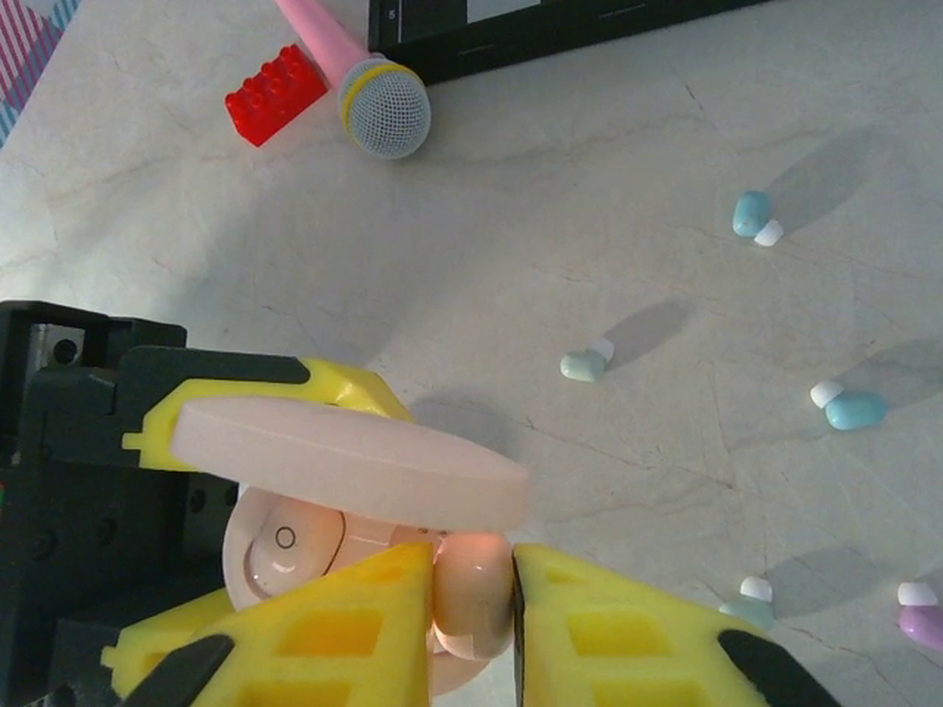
foreground pick, the bluish earbud @ x=752, y=217 vs the held pink earbud @ x=472, y=582	The held pink earbud
closest to lens, the bench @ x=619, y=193 or the red brick	The bench
estimated 3D distance, the pink microphone @ x=370, y=92 to the bluish earbud @ x=752, y=217	8 inches
real distance the bench to the greenish earbud @ x=585, y=367	4 inches
